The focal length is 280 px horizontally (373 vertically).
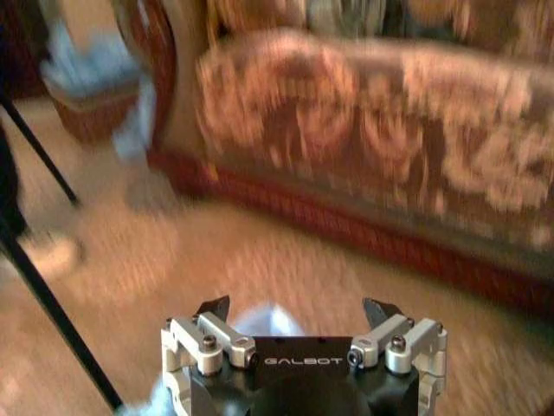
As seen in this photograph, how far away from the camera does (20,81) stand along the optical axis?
5.344 ft

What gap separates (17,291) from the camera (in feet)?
2.681

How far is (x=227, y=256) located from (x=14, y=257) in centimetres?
57.3

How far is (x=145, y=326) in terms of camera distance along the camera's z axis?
0.755 meters

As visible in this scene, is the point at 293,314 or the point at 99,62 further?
the point at 99,62

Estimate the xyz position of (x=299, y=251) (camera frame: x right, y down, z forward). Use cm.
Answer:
(6.5, 9.5, 93.3)

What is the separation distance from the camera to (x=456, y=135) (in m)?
0.558

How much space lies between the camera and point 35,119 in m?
1.565

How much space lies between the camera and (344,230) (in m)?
0.822

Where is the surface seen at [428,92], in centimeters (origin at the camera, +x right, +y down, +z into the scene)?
(30.9, -18.8, 58.0)

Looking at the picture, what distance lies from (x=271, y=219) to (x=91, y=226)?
646mm

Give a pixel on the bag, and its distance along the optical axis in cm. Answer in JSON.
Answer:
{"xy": [262, 318], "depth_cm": 45.7}

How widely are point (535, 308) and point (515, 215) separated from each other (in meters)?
0.284

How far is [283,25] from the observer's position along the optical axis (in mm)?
841

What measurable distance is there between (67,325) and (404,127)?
67.5 cm

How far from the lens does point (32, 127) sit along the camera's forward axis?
1.503 meters

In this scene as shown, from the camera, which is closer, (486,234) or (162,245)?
(486,234)
